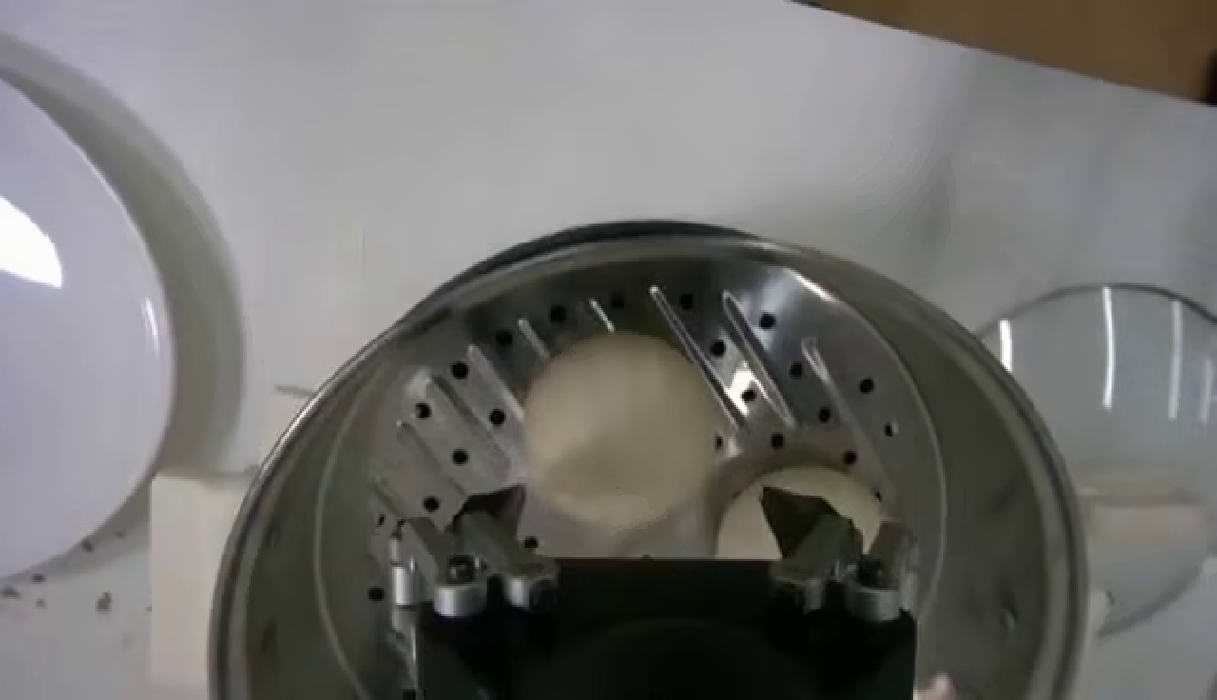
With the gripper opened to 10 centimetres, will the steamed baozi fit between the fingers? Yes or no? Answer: Yes
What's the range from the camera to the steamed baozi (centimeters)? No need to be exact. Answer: 21
